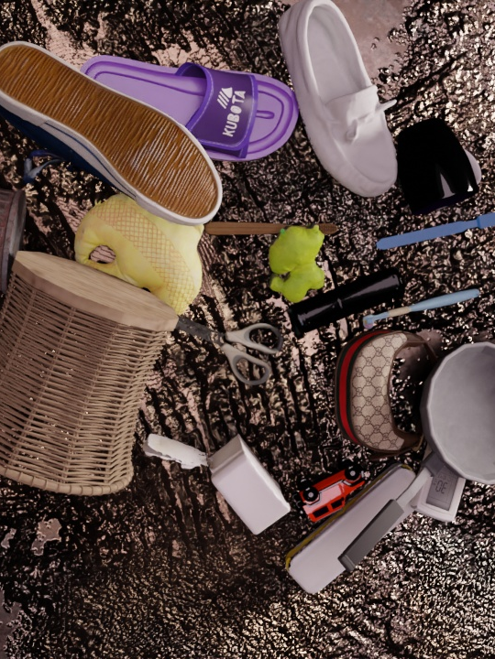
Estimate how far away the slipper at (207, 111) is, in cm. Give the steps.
Edges: (84, 72), (299, 110)
True size across the line of sight ~ 25.5 cm
Size in the image = sqrt((299 - 84)**2 + (110 - 72)**2) = 218 px
Focal length ~ 840 px
Distance from the camera = focal length * true size / size in the image = 840 * 25.5 / 218 = 98.3 cm
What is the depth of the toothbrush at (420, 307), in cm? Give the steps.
Edges: (362, 323), (479, 289)
True size across the line of sight ~ 15.5 cm
Size in the image = sqrt((479 - 362)**2 + (323 - 289)**2) = 122 px
Distance from the camera = focal length * true size / size in the image = 840 * 15.5 / 122 = 106.7 cm
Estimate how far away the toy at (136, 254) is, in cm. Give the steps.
Edges: (82, 219), (202, 281)
True size across the line of sight ~ 16.4 cm
Size in the image = sqrt((202 - 82)**2 + (281 - 219)**2) = 135 px
Distance from the camera = focal length * true size / size in the image = 840 * 16.4 / 135 = 102.0 cm
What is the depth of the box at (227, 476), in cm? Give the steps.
Edges: (151, 433), (273, 523)
True size across the line of sight ~ 18.6 cm
Size in the image = sqrt((273 - 151)**2 + (523 - 433)**2) = 152 px
Distance from the camera = focal length * true size / size in the image = 840 * 18.6 / 152 = 102.8 cm
